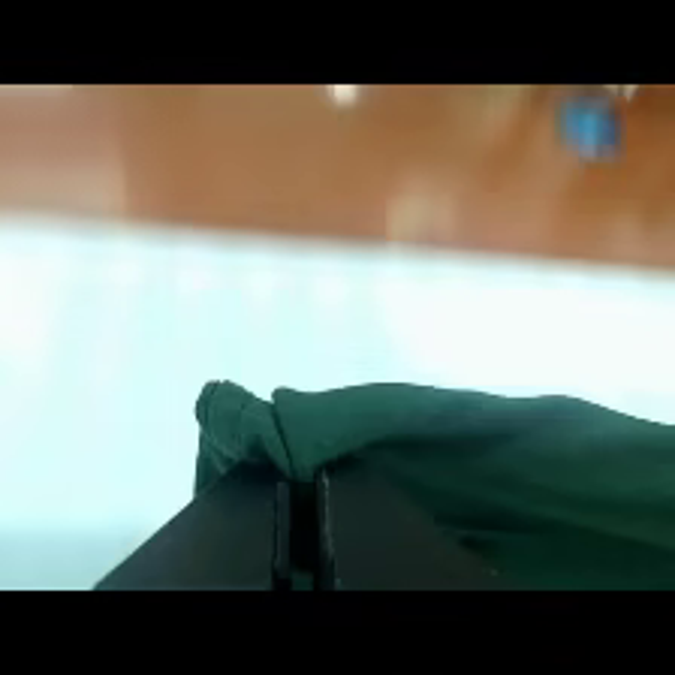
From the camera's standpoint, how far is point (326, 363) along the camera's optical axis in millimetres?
770

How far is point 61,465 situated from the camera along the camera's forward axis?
65.3 centimetres

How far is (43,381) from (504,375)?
18.92 inches

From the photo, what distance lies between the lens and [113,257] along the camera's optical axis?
0.796 metres

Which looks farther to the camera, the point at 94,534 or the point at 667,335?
the point at 667,335

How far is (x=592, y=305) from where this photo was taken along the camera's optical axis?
0.877 metres

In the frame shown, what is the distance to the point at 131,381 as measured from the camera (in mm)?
715

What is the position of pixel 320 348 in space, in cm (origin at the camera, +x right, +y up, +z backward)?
(0.7, 0.1, -77.9)

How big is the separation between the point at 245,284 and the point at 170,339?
0.111m

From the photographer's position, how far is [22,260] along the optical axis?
770mm

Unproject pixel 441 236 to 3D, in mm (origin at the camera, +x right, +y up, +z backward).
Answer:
(158, 140, -900)

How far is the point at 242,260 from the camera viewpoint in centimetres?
82.5

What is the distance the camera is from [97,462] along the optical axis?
659 millimetres

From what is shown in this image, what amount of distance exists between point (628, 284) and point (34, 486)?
72.2cm

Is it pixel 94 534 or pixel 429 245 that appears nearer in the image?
pixel 94 534

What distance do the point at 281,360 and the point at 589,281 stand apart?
1.349 feet

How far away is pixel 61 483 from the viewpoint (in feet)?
2.107

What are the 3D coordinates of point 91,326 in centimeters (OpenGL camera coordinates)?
(-22.8, 2.3, -74.2)

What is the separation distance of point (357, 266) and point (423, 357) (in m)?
0.139

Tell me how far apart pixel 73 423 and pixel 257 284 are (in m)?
0.253
